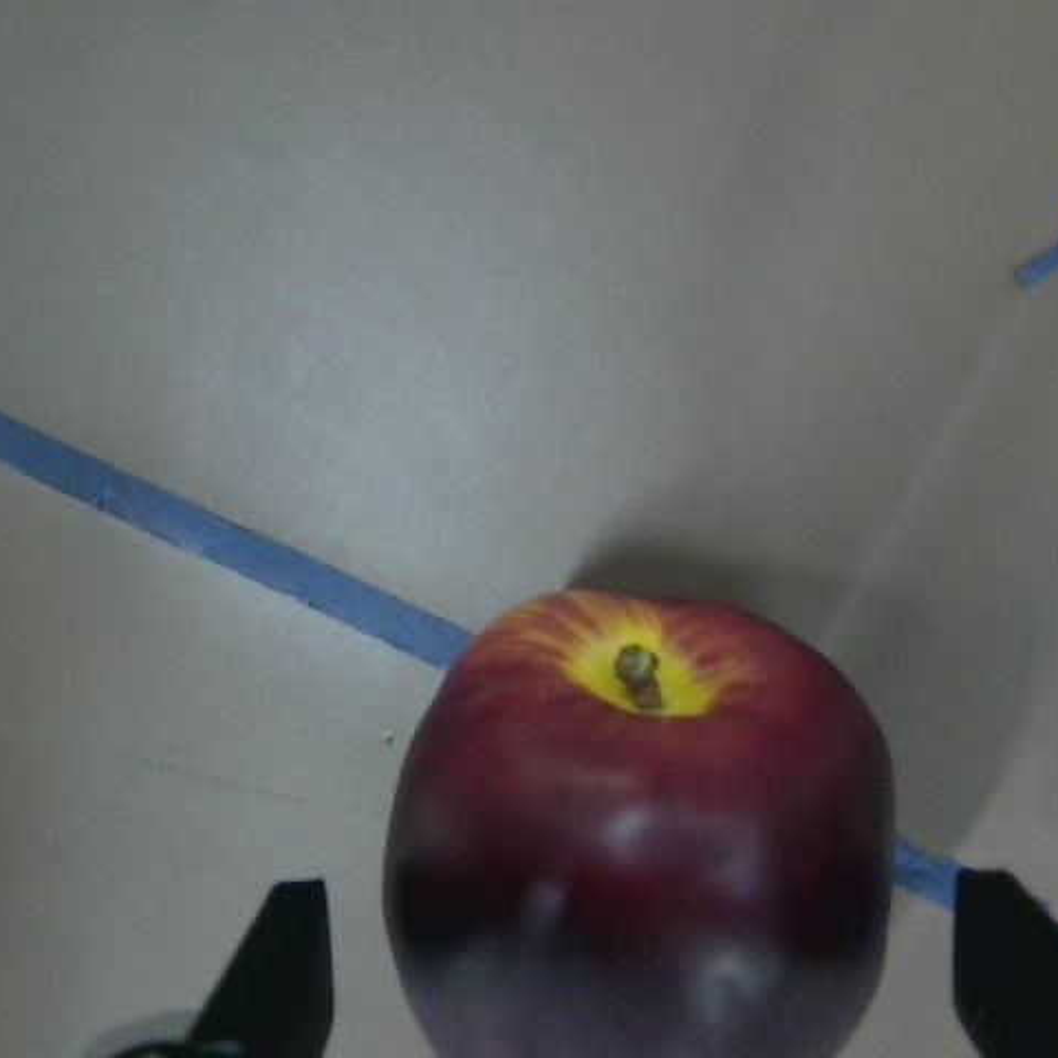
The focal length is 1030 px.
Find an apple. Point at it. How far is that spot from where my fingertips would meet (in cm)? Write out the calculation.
Where the fingertips would meet: at (635, 898), depth: about 16.0 cm
Apple: at (640, 847), depth: about 12.7 cm
Ahead = object depth - fingertip depth = 12.7 - 16.0 = -3.3 cm
Right of the fingertips: about -0.2 cm
Down from the fingertips: about -1.8 cm
Total distance = sqrt(ahead^2 + right^2 + down^2) = sqrt((-3.3)^2 + (-0.2)^2 + (-1.8)^2) = 3.8 cm
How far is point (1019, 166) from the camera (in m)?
0.151
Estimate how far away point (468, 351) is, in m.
0.175
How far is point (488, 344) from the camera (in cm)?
17.4
